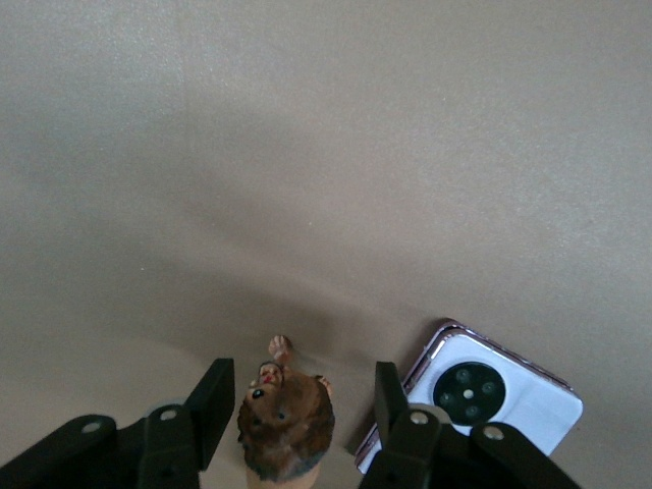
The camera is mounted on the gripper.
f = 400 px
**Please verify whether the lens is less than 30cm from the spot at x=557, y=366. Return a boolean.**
True

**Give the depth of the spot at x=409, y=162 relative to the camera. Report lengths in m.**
That's 0.166m.

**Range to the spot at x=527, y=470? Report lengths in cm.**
I'd say 9.3cm.

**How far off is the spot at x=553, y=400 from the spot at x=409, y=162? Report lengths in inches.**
Around 4.9in.

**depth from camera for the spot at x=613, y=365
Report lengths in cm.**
Around 18.0cm.

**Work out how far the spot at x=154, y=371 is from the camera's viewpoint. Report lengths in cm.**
Maybe 19.1cm.

